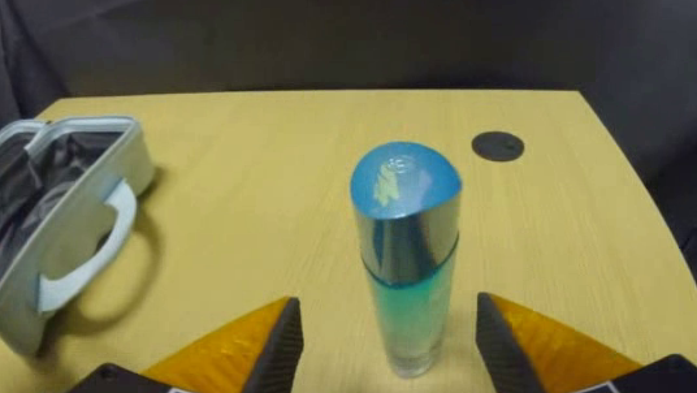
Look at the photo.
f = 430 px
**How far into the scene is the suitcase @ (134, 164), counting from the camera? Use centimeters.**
About 40.7 centimeters

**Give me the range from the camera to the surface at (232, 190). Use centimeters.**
About 43.3 centimeters

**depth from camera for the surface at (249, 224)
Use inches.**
About 15.2 inches

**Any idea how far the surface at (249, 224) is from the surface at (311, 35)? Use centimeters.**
About 37.4 centimeters

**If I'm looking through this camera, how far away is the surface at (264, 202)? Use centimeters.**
About 41.1 centimeters

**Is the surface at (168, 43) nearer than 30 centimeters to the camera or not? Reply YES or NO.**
NO

